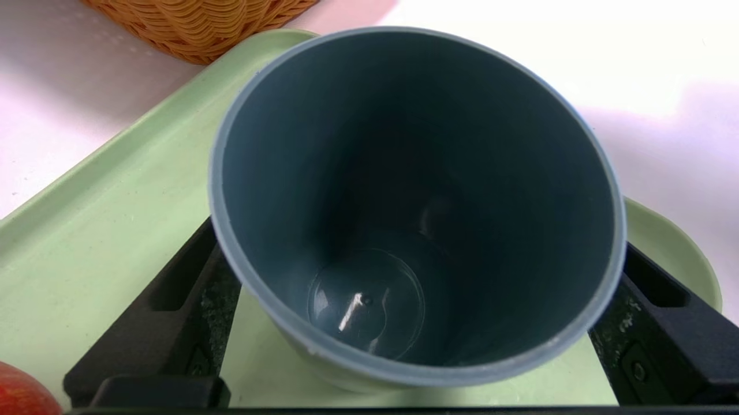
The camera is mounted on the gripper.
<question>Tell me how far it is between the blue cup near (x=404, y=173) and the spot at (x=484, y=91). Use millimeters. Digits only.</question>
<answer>40</answer>
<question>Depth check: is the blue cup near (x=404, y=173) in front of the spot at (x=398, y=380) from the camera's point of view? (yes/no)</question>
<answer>no</answer>
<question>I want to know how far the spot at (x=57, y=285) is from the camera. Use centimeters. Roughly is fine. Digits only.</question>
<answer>15</answer>
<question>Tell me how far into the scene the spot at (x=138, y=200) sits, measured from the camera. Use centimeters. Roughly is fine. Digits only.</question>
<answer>17</answer>
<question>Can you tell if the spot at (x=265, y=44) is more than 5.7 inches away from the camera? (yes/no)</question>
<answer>yes</answer>
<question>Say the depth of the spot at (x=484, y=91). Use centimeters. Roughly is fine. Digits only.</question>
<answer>9</answer>
